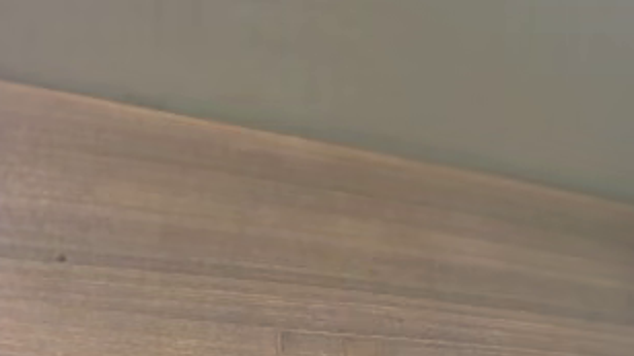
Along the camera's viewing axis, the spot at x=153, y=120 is 58.5 cm out.
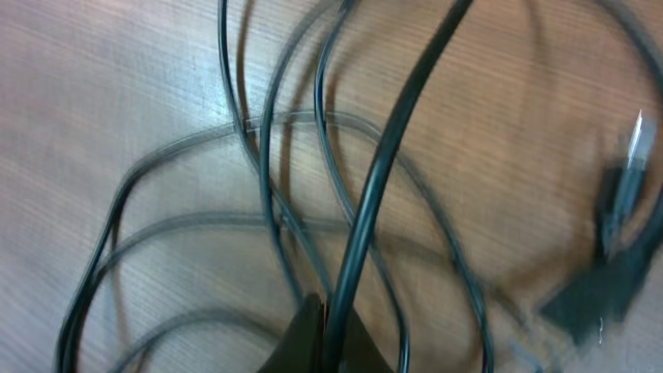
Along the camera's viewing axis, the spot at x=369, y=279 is 12.7 cm out.
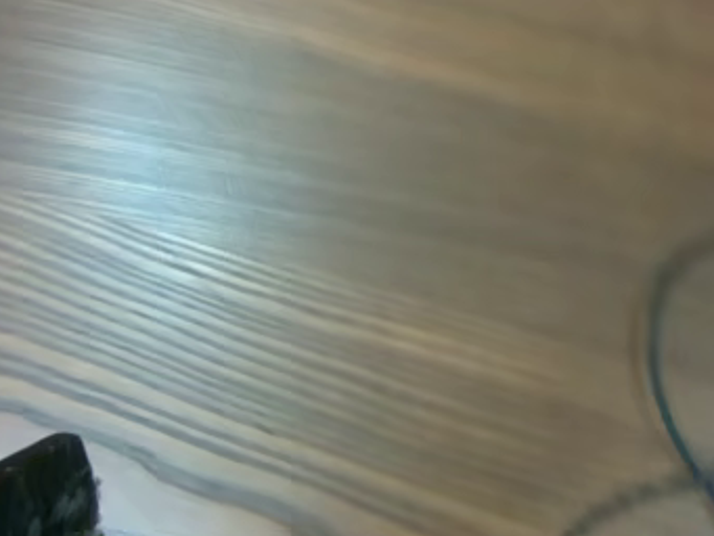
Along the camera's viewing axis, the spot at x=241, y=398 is 36.2 cm out.
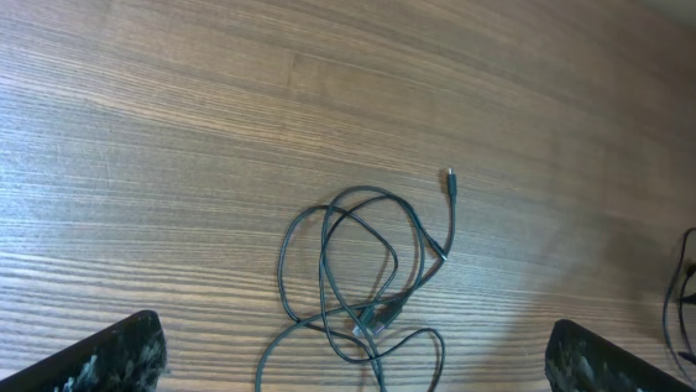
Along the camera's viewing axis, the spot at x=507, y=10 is 53.7 cm out.
